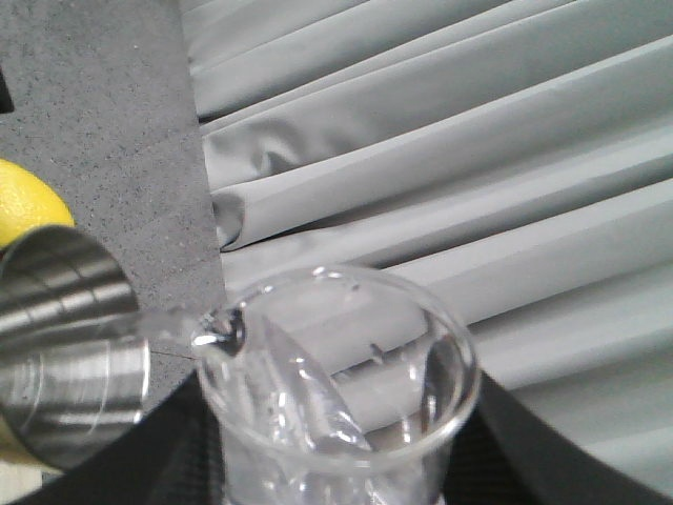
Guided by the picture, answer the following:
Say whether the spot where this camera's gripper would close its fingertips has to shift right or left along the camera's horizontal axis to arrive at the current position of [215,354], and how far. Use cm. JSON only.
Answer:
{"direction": "left", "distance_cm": 2.6}

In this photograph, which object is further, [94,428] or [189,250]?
[189,250]

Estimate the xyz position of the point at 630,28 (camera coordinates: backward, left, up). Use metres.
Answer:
(-0.635, -0.354, 0.260)

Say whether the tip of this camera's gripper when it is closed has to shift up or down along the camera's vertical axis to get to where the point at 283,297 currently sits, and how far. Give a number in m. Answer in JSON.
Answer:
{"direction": "up", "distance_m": 0.019}

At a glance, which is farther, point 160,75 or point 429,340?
point 160,75

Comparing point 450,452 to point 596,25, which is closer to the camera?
point 450,452

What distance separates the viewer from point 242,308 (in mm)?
110

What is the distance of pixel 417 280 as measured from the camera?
23.43 inches

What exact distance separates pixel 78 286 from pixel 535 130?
613 mm

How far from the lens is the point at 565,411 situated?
21.56 inches

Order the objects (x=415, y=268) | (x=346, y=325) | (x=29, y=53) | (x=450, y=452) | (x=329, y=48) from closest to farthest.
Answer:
(x=450, y=452) < (x=346, y=325) < (x=29, y=53) < (x=415, y=268) < (x=329, y=48)

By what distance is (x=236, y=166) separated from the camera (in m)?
0.754

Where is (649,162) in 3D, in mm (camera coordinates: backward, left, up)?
(-566, -336, 86)

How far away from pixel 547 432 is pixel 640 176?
1.919 feet

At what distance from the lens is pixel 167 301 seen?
1.787ft

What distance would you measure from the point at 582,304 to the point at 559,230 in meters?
0.092

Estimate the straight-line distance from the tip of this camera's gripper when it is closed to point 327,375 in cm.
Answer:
0.7

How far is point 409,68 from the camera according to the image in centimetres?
67.7

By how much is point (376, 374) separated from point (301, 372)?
18mm

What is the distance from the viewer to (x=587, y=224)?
556mm

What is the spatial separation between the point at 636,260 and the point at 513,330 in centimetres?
15.1

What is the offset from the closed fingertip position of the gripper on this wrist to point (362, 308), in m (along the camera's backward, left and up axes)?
(-0.001, -0.004, 0.016)

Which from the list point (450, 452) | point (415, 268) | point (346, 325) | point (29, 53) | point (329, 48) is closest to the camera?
point (450, 452)

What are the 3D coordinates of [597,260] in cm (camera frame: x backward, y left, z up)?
(-56.6, -28.0, -2.1)

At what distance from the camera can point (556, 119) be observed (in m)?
0.622

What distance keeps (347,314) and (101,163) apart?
18.29 inches

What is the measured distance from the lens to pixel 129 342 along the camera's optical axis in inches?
4.65
